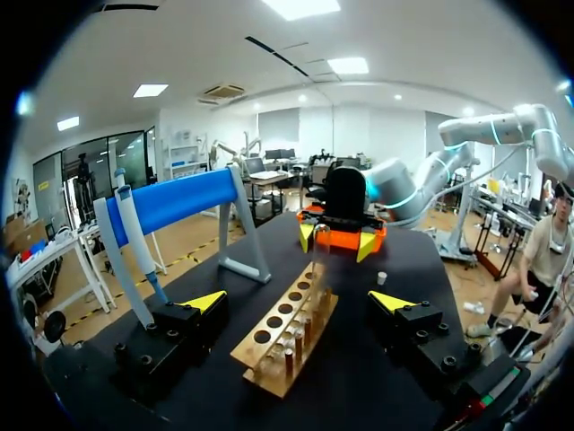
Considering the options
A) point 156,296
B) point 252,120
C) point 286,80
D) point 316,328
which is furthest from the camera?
point 252,120

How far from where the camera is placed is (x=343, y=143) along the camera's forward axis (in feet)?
15.776

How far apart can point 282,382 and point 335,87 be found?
438.1cm

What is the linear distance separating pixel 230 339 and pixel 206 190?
275mm

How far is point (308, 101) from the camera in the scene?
429.0 cm

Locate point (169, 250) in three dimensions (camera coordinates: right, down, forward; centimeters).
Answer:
(-165.8, 32.3, 206.0)

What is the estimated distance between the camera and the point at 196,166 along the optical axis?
425.5 cm

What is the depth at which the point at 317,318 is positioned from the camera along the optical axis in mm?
283

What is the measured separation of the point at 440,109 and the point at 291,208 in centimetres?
440.6

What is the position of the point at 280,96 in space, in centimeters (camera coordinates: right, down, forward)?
(-40.1, -311.4, 384.7)

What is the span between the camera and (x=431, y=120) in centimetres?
351.6

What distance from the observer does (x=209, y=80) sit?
2.466 meters

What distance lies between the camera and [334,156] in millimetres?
4680

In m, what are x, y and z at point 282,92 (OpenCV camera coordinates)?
(-0.331, -2.982, 3.510)

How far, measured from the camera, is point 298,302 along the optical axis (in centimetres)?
27.3

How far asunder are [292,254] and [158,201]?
40.8 cm

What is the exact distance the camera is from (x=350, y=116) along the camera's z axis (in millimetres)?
4442

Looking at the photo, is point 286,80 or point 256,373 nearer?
point 256,373

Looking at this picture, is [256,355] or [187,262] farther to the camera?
[187,262]

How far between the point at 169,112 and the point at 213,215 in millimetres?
3043

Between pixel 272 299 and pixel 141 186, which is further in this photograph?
pixel 141 186

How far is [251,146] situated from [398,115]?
12.540 feet

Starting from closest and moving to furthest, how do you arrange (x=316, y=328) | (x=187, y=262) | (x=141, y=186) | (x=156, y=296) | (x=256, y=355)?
(x=256, y=355) < (x=316, y=328) < (x=156, y=296) < (x=187, y=262) < (x=141, y=186)
